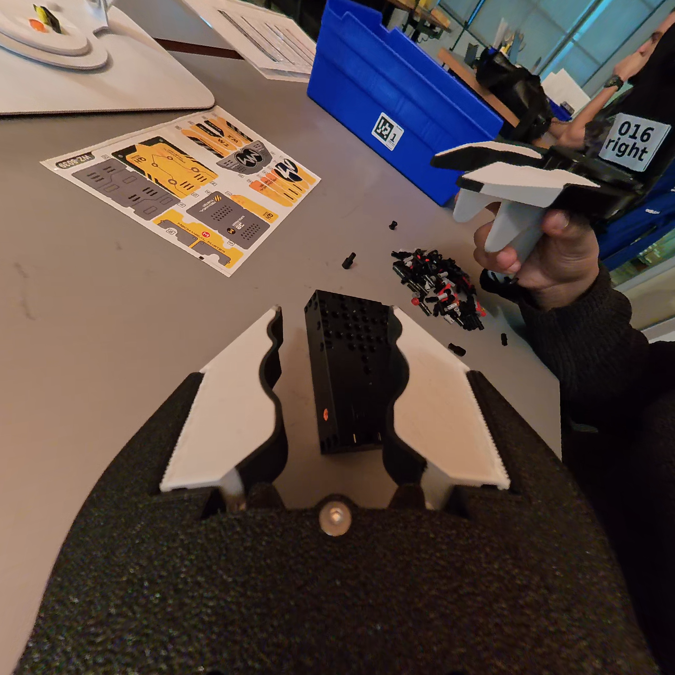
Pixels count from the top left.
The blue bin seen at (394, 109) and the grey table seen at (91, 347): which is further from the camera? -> blue bin
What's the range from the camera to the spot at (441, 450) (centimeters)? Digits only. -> 6.8
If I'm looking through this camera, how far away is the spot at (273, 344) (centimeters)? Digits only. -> 10.4
